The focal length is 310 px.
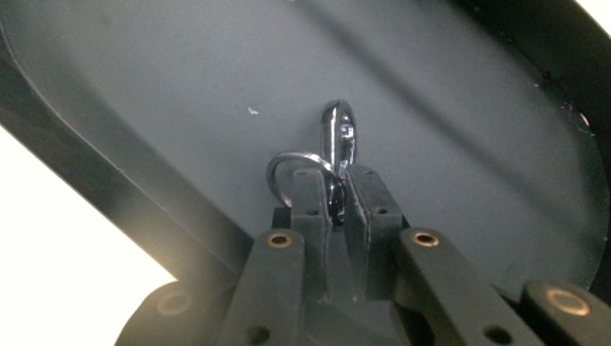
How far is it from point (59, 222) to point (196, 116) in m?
0.074

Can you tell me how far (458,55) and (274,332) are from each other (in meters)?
0.130

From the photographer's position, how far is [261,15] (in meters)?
0.128

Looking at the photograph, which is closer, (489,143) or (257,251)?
(257,251)

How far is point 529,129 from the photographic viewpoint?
0.132 metres

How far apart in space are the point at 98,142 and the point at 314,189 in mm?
99

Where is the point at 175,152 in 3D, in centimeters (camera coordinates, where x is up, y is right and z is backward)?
(0.9, -5.4, -13.1)

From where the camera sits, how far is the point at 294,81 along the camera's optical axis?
5.11 inches

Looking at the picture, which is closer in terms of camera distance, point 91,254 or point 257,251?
point 257,251

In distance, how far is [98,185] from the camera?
4.59 inches

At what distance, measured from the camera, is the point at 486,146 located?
133 millimetres

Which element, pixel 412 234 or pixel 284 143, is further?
pixel 284 143

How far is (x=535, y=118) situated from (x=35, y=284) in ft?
0.735

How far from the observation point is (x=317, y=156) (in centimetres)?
11.2

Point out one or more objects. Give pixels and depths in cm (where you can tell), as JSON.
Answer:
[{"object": "small chrome ring clip", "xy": [339, 140]}, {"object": "black oval tray", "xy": [164, 87], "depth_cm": 12.9}]

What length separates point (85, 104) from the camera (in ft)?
0.424

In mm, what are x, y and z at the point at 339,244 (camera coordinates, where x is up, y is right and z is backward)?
(-27, 13, -119)

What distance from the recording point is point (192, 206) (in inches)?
5.21
